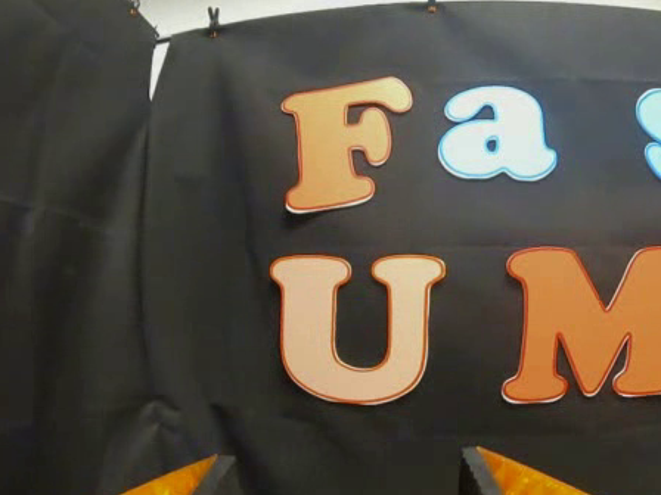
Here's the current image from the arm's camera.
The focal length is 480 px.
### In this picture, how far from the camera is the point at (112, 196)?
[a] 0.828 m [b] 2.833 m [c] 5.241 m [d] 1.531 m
[a] 0.828 m

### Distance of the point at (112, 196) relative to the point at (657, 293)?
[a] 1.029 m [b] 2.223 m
[a] 1.029 m

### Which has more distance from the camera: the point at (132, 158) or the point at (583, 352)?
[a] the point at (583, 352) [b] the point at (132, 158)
[b] the point at (132, 158)

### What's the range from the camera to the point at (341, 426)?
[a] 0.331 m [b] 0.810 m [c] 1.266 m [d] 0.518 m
[b] 0.810 m

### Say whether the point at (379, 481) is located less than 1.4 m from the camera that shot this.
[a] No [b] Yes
[b] Yes

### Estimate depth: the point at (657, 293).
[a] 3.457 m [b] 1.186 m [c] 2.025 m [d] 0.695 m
[d] 0.695 m

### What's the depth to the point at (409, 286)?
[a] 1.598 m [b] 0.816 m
[b] 0.816 m

